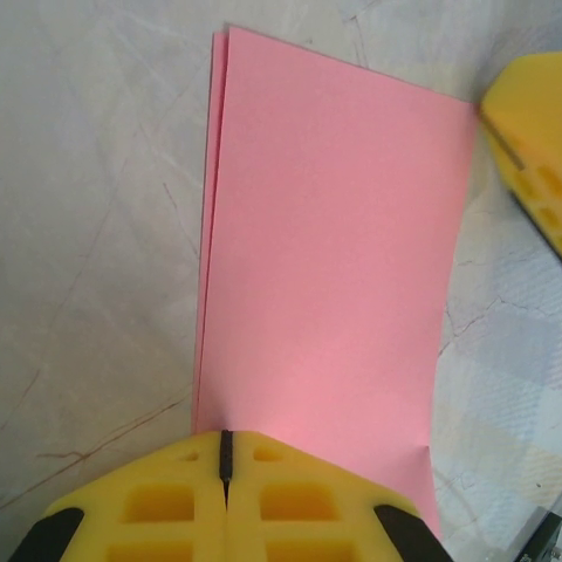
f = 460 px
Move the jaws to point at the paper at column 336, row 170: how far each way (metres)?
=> Right: 0.02 metres, up: 0.05 metres.
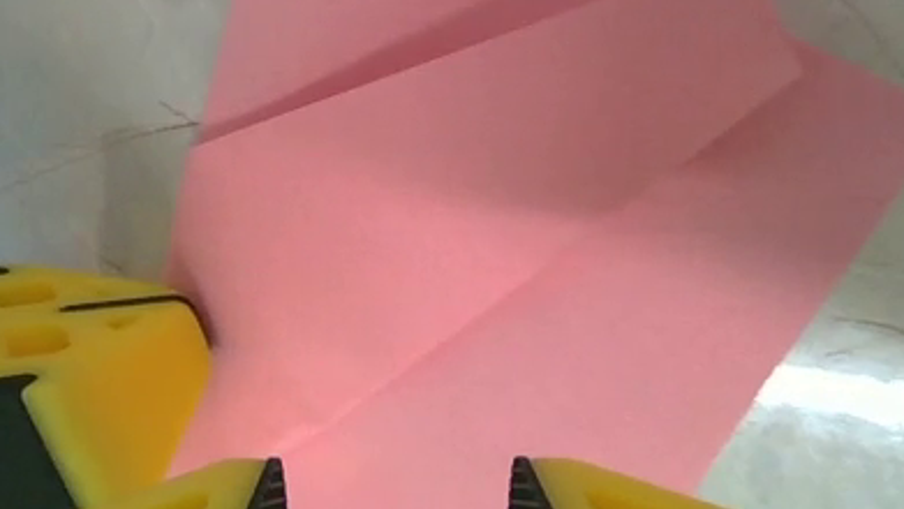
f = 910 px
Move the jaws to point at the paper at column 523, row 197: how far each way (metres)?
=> Right: 0.02 metres, up: 0.01 metres.
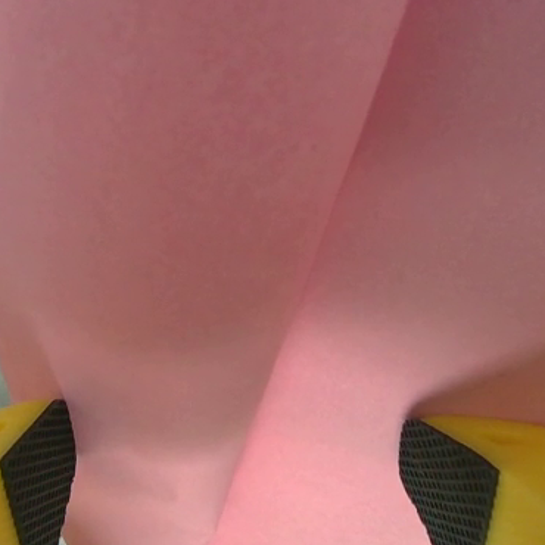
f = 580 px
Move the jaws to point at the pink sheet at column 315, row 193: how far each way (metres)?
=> Right: 0.01 metres, up: 0.04 metres.
